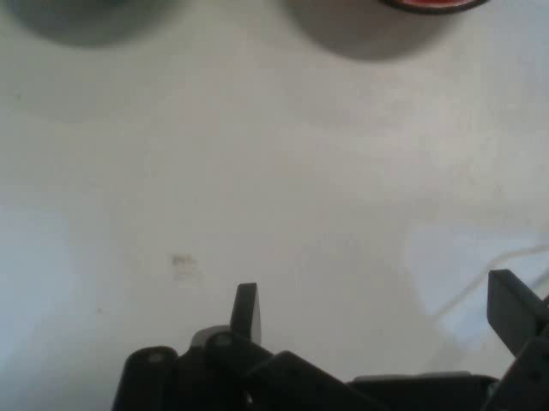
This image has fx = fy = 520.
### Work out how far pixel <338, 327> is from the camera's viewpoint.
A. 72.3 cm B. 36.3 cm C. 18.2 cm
B.

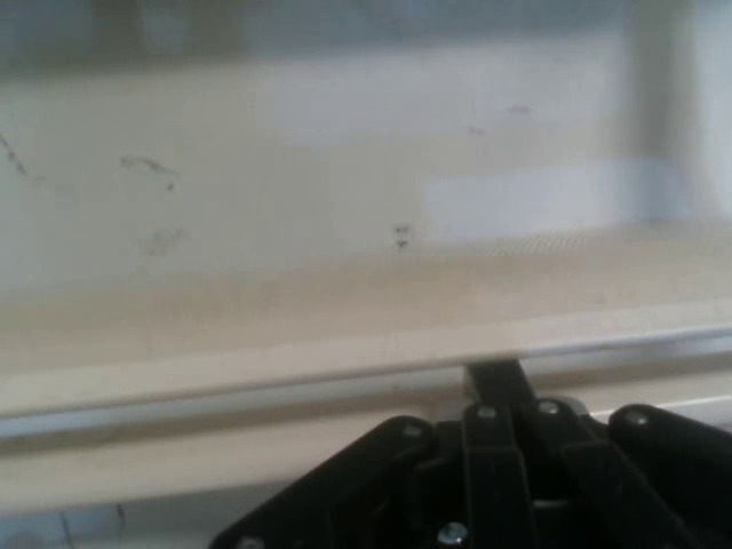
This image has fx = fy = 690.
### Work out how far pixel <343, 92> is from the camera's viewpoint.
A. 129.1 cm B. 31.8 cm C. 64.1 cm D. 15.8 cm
B.

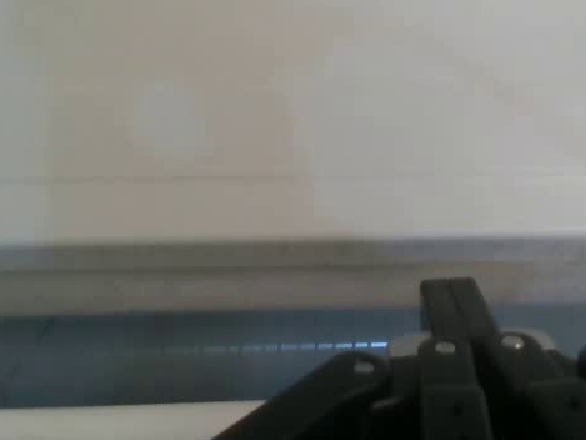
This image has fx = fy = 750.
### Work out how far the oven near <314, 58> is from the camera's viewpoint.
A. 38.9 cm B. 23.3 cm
B.

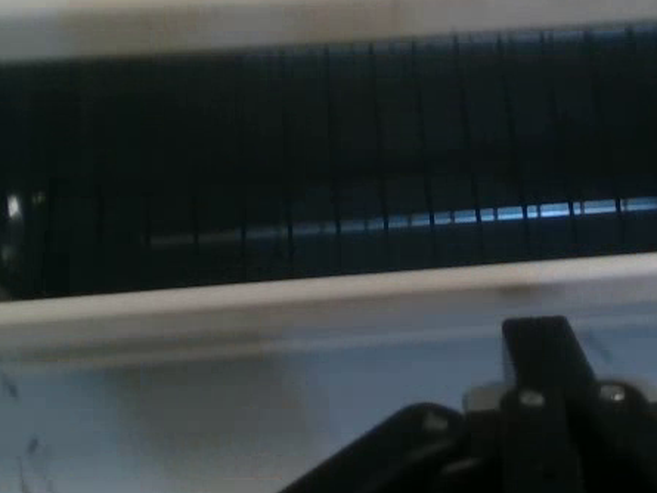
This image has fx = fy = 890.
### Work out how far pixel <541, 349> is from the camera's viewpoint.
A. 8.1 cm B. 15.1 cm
B.

